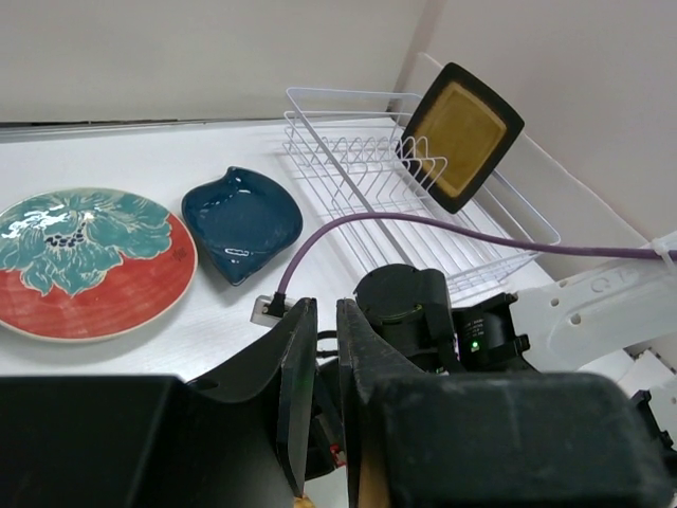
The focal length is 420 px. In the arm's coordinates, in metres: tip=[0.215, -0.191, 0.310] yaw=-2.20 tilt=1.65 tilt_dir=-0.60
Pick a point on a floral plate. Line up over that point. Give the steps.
Floral plate: pixel (97, 261)
Where the gripper would land: (227, 502)
Offset right in the image ≈ -0.185 m
Offset up in the image ≈ 0.224 m
Image right, in the arm's axes = (cos(yaw), sin(yaw)) = (cos(-2.20), sin(-2.20)) = (-0.589, -0.808)
Image up, in the arm's axes = (-sin(yaw), cos(yaw)) = (0.808, -0.589)
Move = offset right × image right + offset up × image up = -0.185 × (-0.589, -0.808) + 0.224 × (0.808, -0.589) = (0.290, 0.018) m
Goal = tip + move = (0.215, -0.191) + (0.290, 0.018) = (0.505, -0.173) m
Length of the move = √(0.290² + 0.018²) = 0.291 m
Lined up before the move (within 0.02 m)? 0.291 ≥ 0.02, so no
